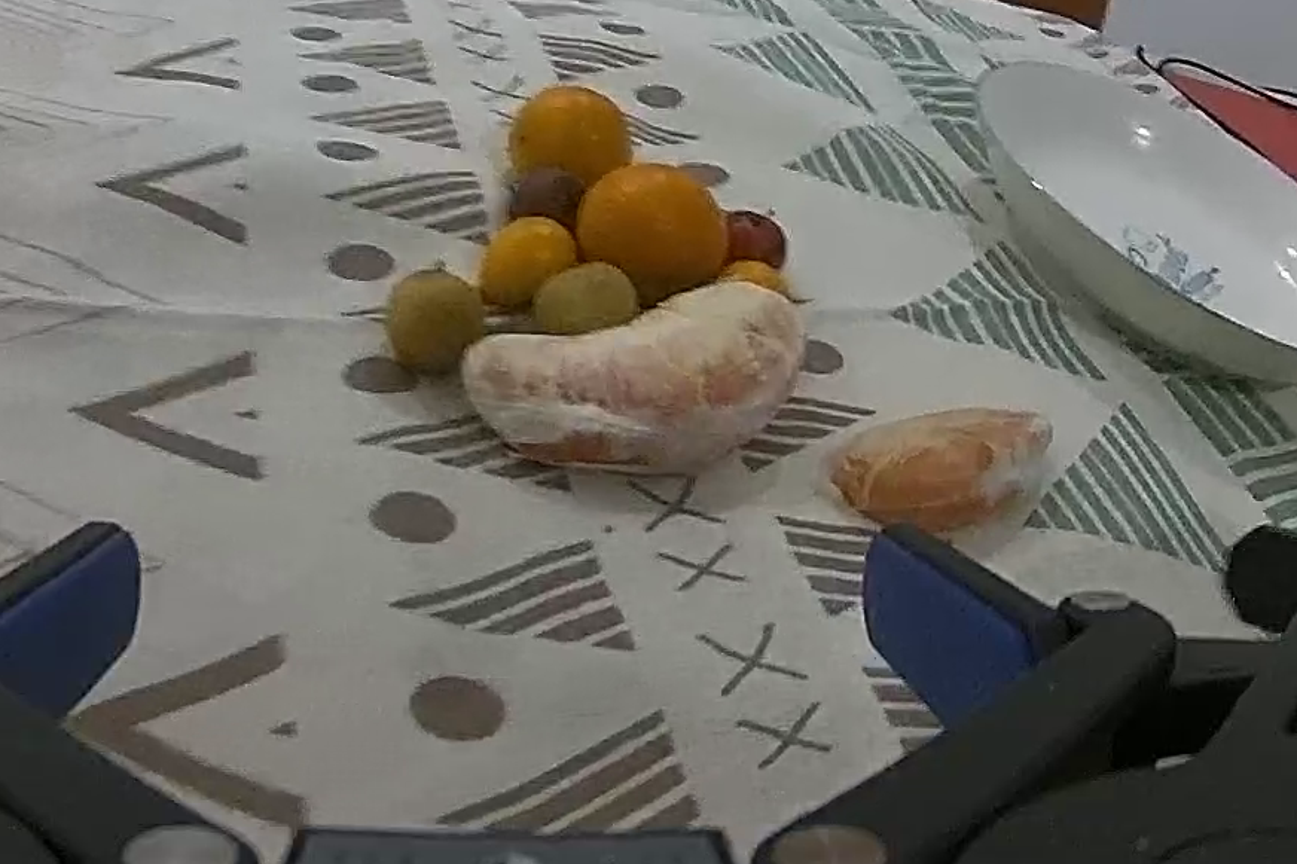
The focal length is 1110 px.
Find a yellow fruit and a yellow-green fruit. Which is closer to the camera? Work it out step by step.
Yellow fruit: at (564, 127), depth ≈ 33.1 cm
Yellow-green fruit: at (432, 314), depth ≈ 26.8 cm
Compare the depths: 26.8 < 33.1
Closer to the camera: yellow-green fruit
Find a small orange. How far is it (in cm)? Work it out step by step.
Position in the image: (647, 220)
Endpoints: (592, 185), (718, 273)
Apparent size = sqrt((718 - 592)^2 + (273 - 185)^2) = 154 px
Real size ≈ 4.2 cm
Depth = focal length * real size / apparent size = 1110 * 4.2 / 154 = 30.3 cm
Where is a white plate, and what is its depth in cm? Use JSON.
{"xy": [1143, 200], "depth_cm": 43.8}
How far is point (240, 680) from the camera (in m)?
0.192
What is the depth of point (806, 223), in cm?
36.9
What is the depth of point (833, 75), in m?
0.474
